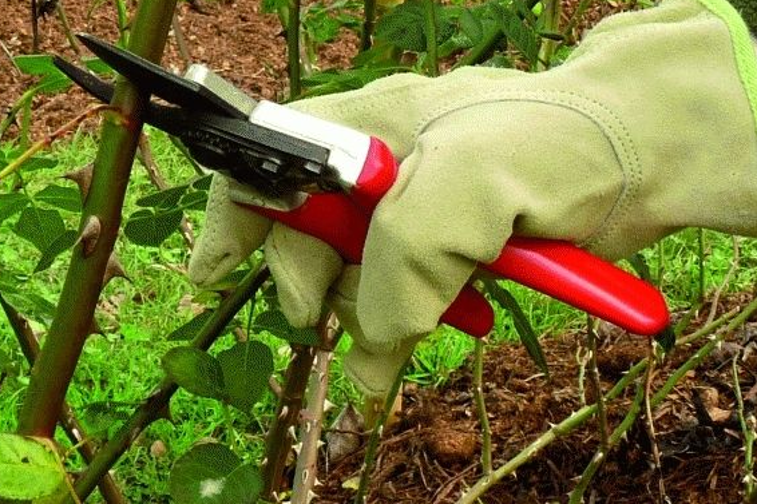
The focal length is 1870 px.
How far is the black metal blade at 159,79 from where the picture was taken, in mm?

580 mm.

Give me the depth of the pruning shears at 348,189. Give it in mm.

599 mm.

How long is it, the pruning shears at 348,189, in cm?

21.3 cm.

